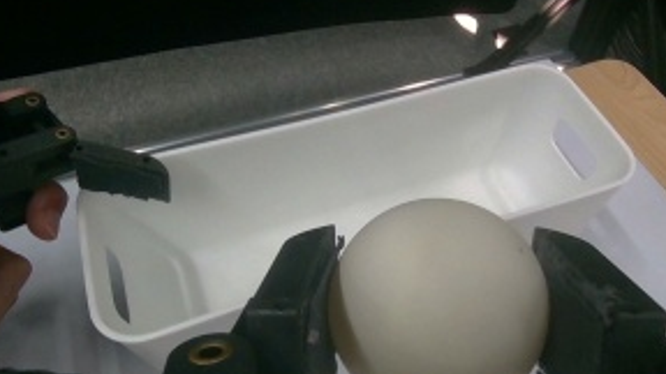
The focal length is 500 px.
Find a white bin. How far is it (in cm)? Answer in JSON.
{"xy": [498, 141], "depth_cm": 35.9}
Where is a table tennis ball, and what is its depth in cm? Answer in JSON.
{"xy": [440, 285], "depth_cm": 8.3}
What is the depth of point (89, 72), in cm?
136.5
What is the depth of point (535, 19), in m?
1.327
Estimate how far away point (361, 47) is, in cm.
147.1
